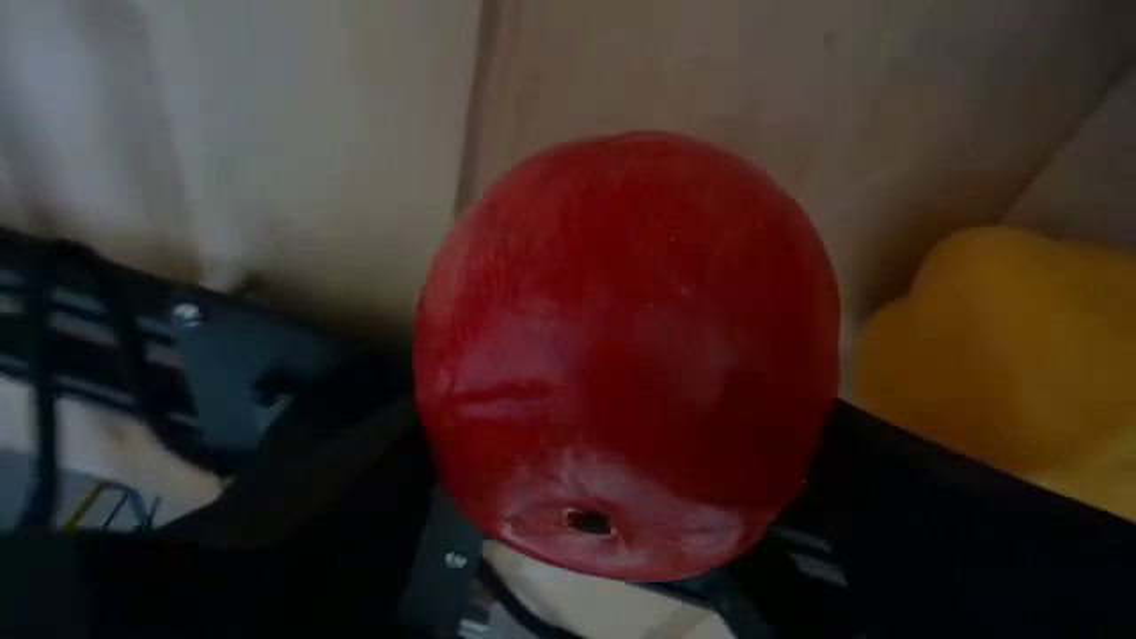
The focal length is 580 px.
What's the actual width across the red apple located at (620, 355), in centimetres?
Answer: 6.6 centimetres.
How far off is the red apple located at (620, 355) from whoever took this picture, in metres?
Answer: 0.078 metres.
